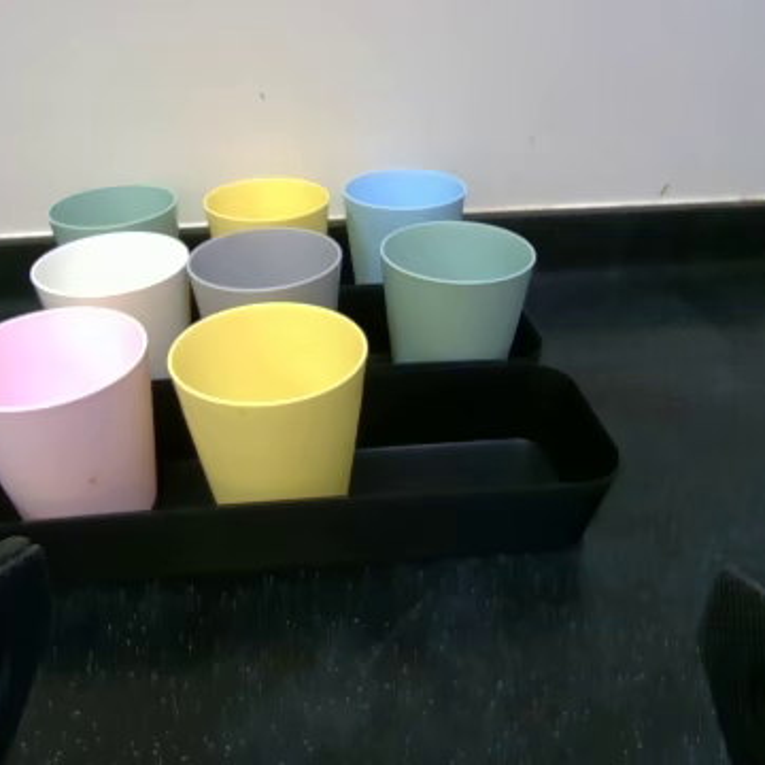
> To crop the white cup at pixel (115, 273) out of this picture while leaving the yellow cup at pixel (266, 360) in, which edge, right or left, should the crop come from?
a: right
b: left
b
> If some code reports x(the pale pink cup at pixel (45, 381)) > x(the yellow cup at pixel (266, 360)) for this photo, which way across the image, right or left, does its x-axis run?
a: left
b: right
a
